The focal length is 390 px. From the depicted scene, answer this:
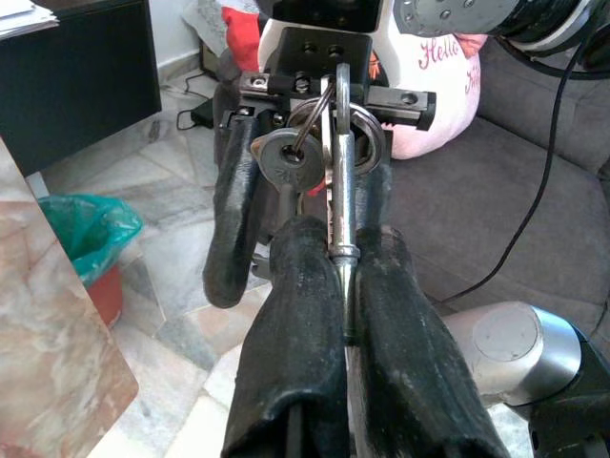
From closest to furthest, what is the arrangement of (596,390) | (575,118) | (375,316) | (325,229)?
(375,316)
(325,229)
(596,390)
(575,118)

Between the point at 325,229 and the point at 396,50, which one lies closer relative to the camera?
the point at 325,229

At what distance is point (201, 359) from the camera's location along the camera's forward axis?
0.895 m

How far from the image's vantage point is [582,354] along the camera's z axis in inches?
11.66

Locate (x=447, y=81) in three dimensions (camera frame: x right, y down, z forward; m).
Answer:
(0.271, -0.292, 0.747)

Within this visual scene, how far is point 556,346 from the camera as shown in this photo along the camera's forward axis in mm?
296

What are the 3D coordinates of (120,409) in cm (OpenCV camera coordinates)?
(-28.3, 26.8, 57.7)

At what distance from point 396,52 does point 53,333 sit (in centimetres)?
42.5

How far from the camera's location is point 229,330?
94.5cm

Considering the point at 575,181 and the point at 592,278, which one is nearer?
the point at 592,278

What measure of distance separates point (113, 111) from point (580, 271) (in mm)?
1127

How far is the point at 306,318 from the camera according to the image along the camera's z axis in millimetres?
64

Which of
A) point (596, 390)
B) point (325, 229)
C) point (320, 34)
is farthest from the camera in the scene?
point (596, 390)

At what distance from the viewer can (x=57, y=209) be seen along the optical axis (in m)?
0.809

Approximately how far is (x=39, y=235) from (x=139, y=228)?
49.3cm

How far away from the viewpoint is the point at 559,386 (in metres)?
0.291

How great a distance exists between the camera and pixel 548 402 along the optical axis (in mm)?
293

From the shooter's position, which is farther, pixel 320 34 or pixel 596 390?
pixel 596 390

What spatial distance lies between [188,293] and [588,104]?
1.029 meters

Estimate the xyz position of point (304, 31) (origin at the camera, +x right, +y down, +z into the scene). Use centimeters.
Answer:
(-0.2, -8.1, 15.6)

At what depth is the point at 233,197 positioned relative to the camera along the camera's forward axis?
0.134 m

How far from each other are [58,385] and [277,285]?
481 mm

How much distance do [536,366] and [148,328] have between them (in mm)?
848
